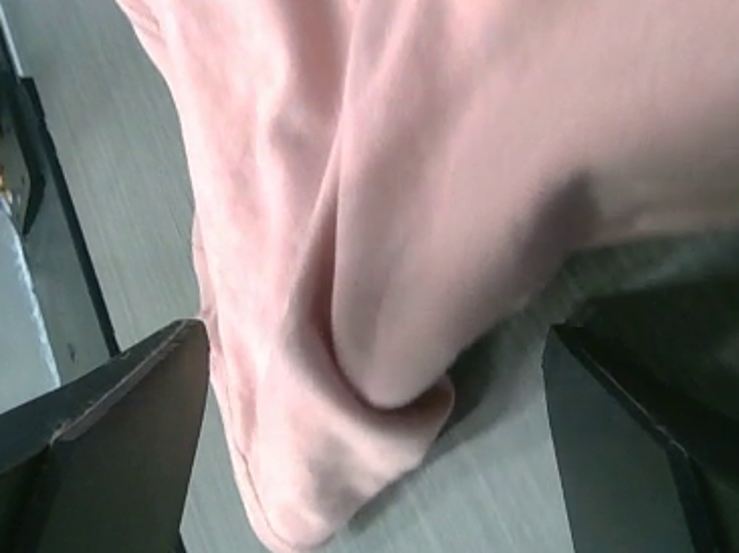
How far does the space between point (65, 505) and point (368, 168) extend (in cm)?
7.1

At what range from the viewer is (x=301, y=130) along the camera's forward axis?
0.164 m

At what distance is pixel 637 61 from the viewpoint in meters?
0.095

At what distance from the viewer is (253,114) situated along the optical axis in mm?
180

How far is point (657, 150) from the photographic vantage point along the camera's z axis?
0.315 ft

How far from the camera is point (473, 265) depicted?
121 mm

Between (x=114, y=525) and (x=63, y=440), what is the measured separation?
0.064ft

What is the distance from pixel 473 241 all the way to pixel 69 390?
6.1 cm

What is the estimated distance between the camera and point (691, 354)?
5.11 inches

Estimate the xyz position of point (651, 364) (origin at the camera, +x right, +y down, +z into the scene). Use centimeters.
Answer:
(4.9, 1.5, 13.7)

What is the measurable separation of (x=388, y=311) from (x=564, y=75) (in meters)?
0.053

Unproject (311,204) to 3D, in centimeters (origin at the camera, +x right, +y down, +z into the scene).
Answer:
(-1.2, -1.5, 16.1)

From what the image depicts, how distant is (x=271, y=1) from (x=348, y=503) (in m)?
0.122

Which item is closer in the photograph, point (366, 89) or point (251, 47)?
point (366, 89)

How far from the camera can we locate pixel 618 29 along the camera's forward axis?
97 mm

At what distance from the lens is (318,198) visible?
0.525 feet

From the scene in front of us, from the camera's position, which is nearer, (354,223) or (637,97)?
(637,97)

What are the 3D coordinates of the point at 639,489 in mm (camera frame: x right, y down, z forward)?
(33, 26, 97)

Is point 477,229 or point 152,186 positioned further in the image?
point 152,186

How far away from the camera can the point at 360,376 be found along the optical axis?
151 millimetres

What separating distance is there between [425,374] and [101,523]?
65 millimetres

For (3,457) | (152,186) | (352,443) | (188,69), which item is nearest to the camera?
(3,457)

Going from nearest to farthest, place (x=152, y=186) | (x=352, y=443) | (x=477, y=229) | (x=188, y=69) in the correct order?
1. (x=477, y=229)
2. (x=352, y=443)
3. (x=188, y=69)
4. (x=152, y=186)
